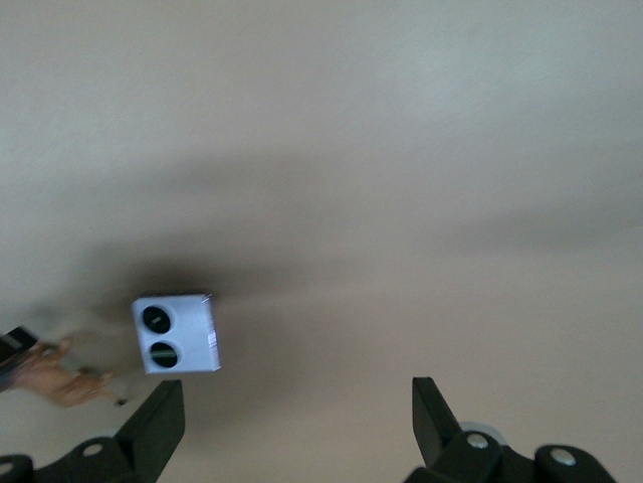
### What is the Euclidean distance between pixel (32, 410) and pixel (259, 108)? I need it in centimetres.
roughly 42.2 cm

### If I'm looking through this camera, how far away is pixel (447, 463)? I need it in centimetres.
I'd estimate 9.5 cm.

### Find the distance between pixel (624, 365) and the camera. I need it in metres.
It's 0.403 m away.

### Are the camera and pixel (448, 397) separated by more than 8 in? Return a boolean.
true

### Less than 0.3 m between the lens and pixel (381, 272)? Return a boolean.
false

